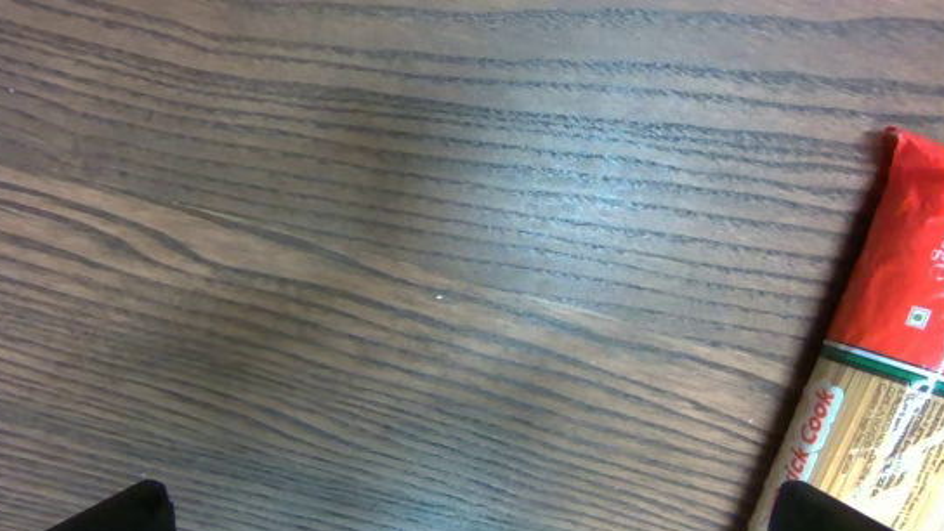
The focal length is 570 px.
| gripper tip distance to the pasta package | 14.9 cm. |
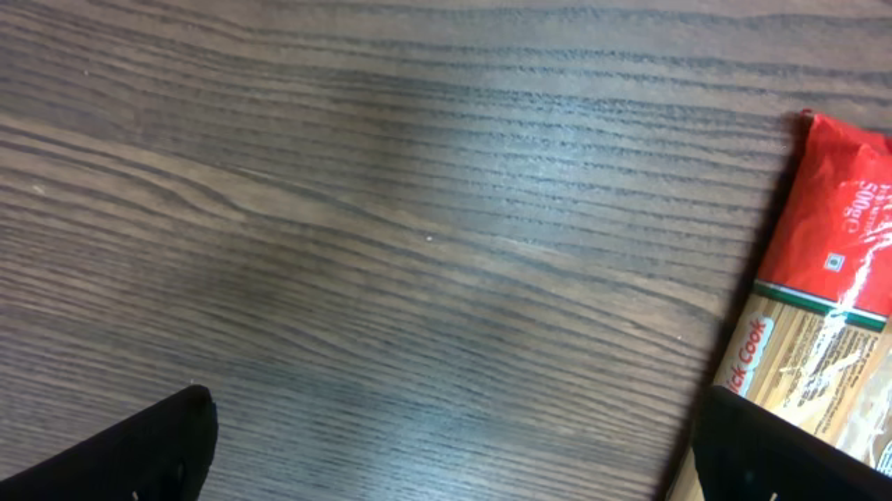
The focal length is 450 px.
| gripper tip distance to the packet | 15.1 cm. |
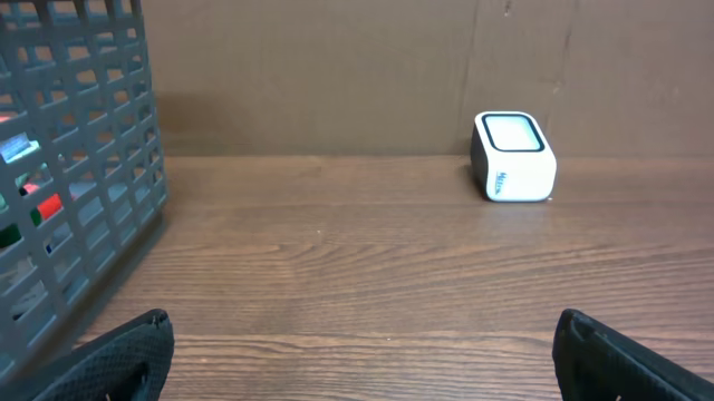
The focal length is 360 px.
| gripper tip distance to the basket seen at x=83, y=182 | 28.3 cm. |
